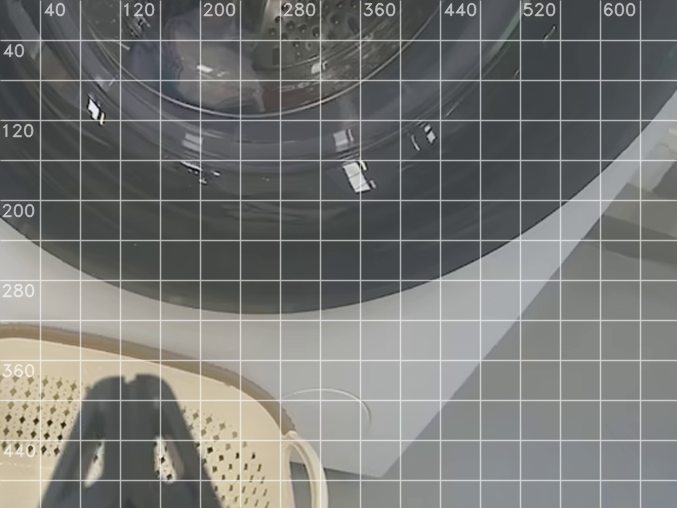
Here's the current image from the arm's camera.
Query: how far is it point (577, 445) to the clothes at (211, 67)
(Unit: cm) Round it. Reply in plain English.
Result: Measured in 3D, the distance from point (577, 445) to the clothes at (211, 67) is 68 centimetres.
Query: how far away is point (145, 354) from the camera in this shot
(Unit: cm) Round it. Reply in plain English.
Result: The distance between the camera and point (145, 354) comes out to 50 centimetres.
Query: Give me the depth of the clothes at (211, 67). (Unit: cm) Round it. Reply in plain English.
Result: From the viewpoint of this photo, the clothes at (211, 67) are 42 centimetres away.
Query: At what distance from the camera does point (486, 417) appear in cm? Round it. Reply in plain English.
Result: The distance between the camera and point (486, 417) comes out to 85 centimetres.
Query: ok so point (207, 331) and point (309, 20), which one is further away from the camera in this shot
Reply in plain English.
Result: Of point (207, 331) and point (309, 20), the more remote from the camera is point (207, 331).
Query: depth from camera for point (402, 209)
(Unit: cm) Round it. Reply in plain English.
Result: Measured from the camera, point (402, 209) is 44 centimetres away.
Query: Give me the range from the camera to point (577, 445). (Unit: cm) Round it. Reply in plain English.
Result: The distance from the camera to point (577, 445) is 89 centimetres.
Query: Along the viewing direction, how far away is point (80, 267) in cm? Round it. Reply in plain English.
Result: The estimated depth of point (80, 267) from the camera is 42 centimetres.
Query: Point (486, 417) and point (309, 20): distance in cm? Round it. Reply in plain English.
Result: From point (486, 417) to point (309, 20) it is 58 centimetres.
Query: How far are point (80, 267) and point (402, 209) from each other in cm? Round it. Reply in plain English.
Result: The Euclidean distance from point (80, 267) to point (402, 209) measures 21 centimetres.
